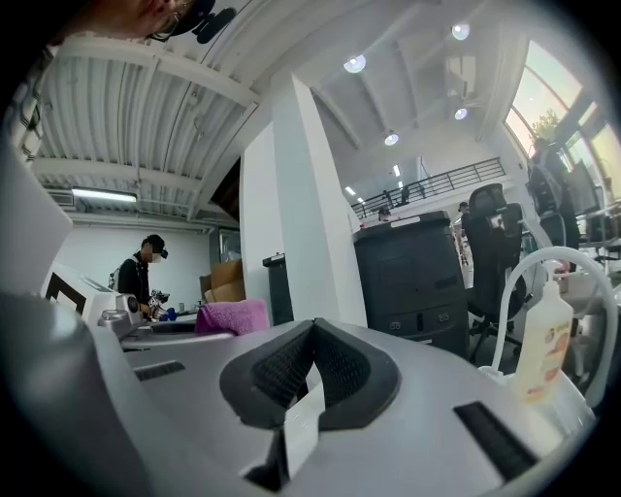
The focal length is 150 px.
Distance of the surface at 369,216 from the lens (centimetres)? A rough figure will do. 512 cm
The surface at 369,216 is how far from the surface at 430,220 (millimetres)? 4973 mm
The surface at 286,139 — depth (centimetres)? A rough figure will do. 63 cm
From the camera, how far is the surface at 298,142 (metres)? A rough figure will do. 0.58 m
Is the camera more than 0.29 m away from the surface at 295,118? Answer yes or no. Yes
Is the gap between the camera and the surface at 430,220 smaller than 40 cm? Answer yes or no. No
